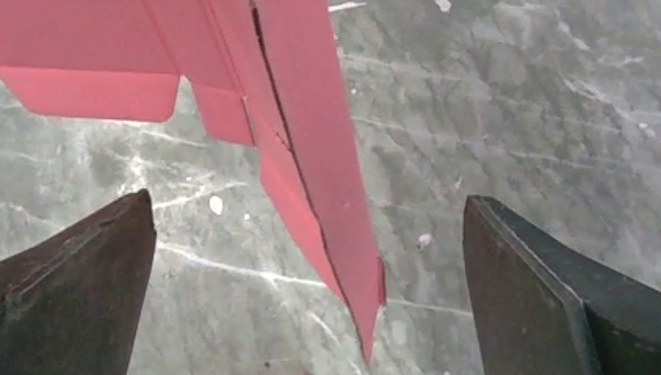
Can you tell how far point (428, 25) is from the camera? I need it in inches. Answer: 12.5 in.
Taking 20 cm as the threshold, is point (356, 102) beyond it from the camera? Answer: Yes.
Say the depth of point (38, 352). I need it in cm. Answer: 9.6 cm.
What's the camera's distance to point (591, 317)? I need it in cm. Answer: 8.1 cm.
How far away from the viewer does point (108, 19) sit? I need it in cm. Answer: 19.5 cm.
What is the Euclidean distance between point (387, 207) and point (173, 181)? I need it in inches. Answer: 3.9 in.
